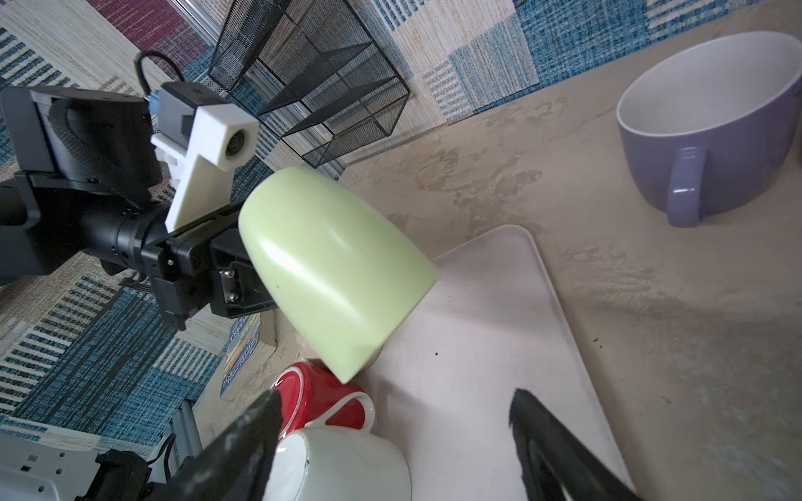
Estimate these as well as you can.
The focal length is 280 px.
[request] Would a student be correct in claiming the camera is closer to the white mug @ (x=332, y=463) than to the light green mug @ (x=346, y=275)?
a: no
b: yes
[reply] a
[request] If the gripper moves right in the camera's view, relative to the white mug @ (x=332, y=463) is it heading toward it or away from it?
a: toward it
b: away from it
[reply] b
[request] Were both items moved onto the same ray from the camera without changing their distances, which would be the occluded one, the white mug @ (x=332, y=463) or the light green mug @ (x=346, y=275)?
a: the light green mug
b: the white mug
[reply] b
